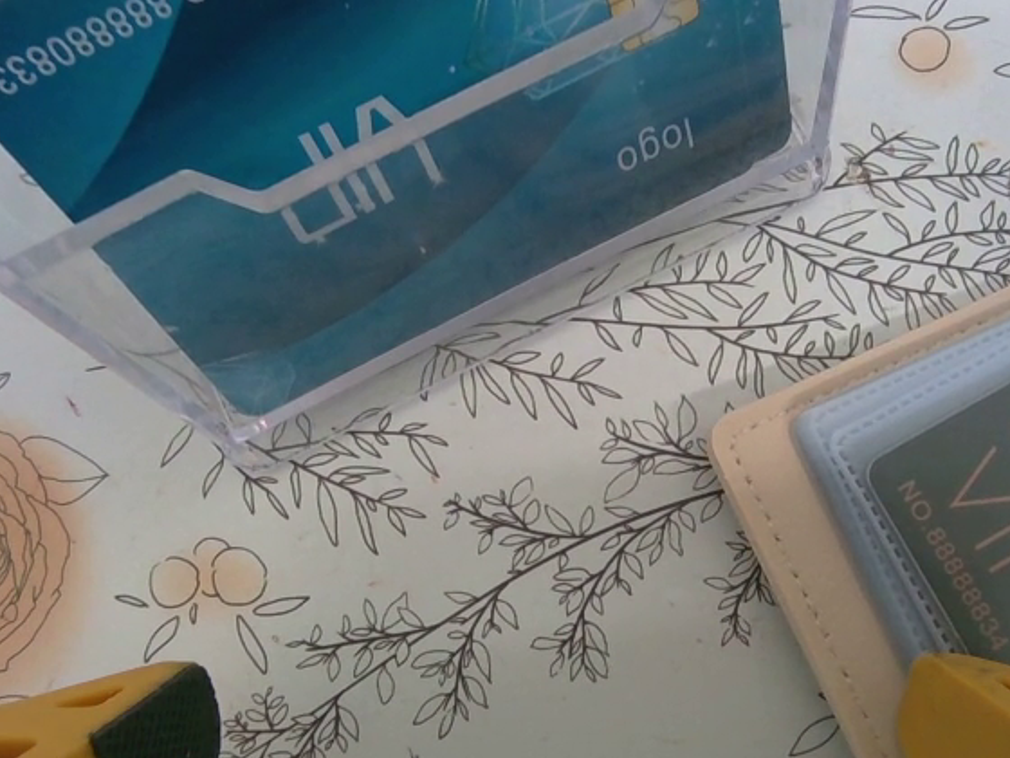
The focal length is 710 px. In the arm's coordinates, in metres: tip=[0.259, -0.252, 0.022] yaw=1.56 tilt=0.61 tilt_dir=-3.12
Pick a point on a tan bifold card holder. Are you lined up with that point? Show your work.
Tan bifold card holder: at (807, 457)
Where the gripper would land if lowered vertically: (557, 675)
Offset right in the picture ≈ 0.038 m
Offset up in the picture ≈ 0.030 m
Picture right, in the arm's axes = (cos(yaw), sin(yaw)) = (cos(1.56), sin(1.56)) = (0.011, 1.000)
Picture up, in the arm's axes = (-sin(yaw), cos(yaw)) = (-1.000, 0.011)
Move = offset right × picture right + offset up × picture up = 0.038 × (0.011, 1.000) + 0.030 × (-1.000, 0.011) = (-0.030, 0.038) m
New position = tip + move = (0.259, -0.252) + (-0.030, 0.038) = (0.229, -0.214) m
Length of the move = √((-0.030)² + 0.038²) = 0.048 m
Lined up (within 0.02 m)? 0.048 ≥ 0.02, so no
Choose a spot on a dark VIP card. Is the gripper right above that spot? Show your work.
Dark VIP card: at (1003, 500)
Where the gripper would land if lowered vertically: (557, 675)
Offset right in the picture ≈ 0.063 m
Offset up in the picture ≈ 0.024 m
Picture right, in the arm's axes = (cos(yaw), sin(yaw)) = (cos(1.56), sin(1.56)) = (0.011, 1.000)
Picture up, in the arm's axes = (-sin(yaw), cos(yaw)) = (-1.000, 0.011)
Move = offset right × picture right + offset up × picture up = 0.063 × (0.011, 1.000) + 0.024 × (-1.000, 0.011) = (-0.023, 0.063) m
New position = tip + move = (0.259, -0.252) + (-0.023, 0.063) = (0.236, -0.189) m
Length of the move = √((-0.023)² + 0.063²) = 0.067 m
Lined up (within 0.02 m)? 0.067 ≥ 0.02, so no
